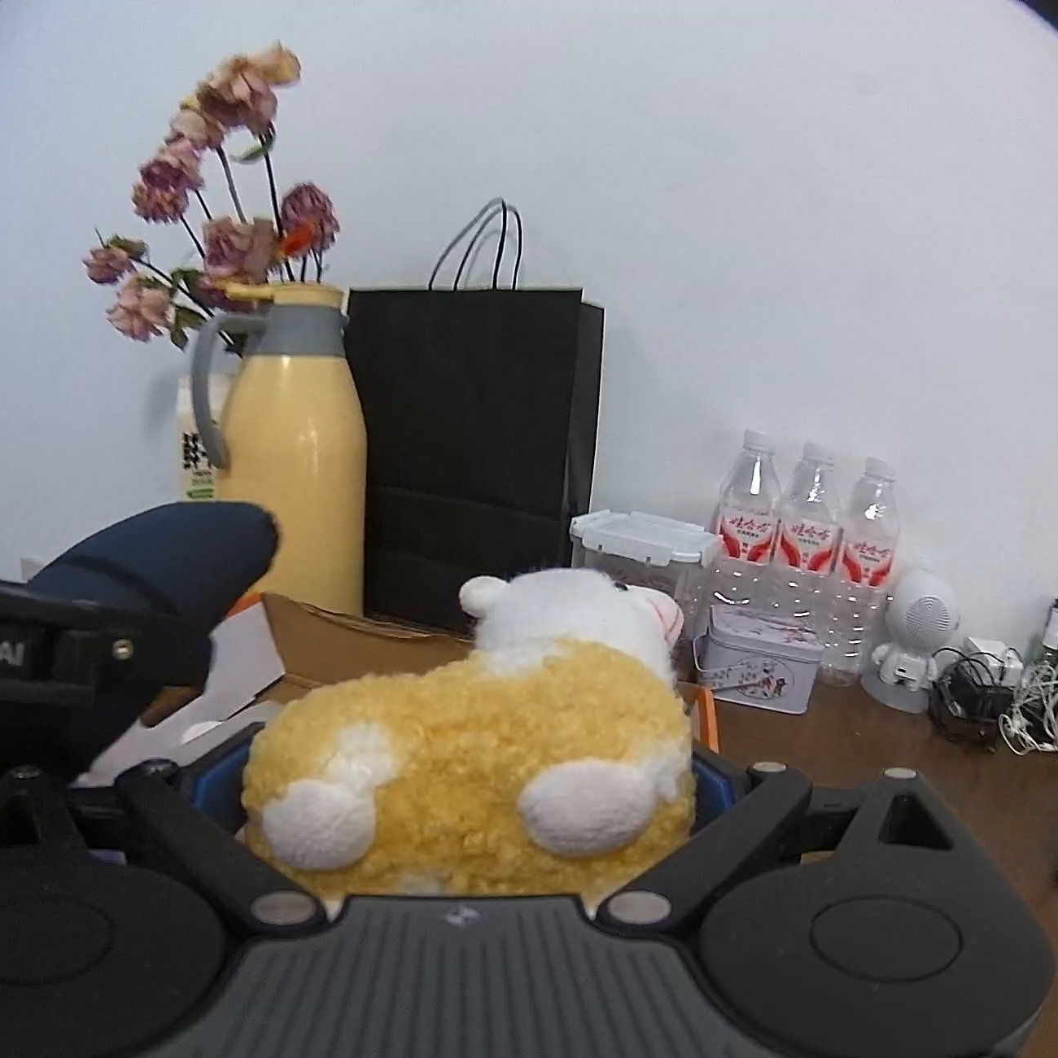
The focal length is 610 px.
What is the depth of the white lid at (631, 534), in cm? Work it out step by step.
Actual size ~ 12.7 cm
Endpoints: (572, 521), (715, 554)
Size in pixels = sqrt((715 - 572)**2 + (554 - 521)**2) = 147 px
Depth = focal length * actual size / size in pixels = 610 * 12.7 / 147 = 52.7 cm
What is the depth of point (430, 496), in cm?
57.3
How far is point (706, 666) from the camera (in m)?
0.489
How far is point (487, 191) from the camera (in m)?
0.565
